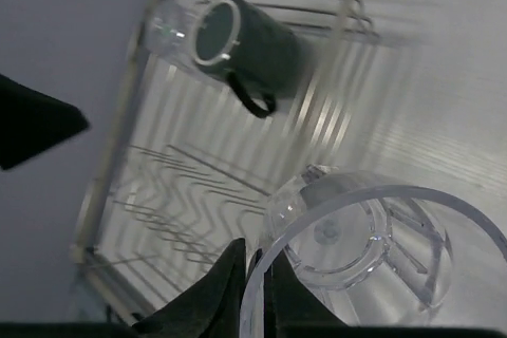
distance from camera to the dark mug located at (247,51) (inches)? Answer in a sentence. The estimated depth of the dark mug located at (247,51) from the camera is 16.4 in.
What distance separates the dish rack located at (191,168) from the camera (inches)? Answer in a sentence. Seen from the camera, the dish rack located at (191,168) lies at a depth of 23.6 in.
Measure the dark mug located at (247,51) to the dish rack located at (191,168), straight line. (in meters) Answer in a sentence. The dark mug located at (247,51) and the dish rack located at (191,168) sit about 0.230 m from each other.
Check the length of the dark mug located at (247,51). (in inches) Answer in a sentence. The estimate for the length of the dark mug located at (247,51) is 5.2 in.
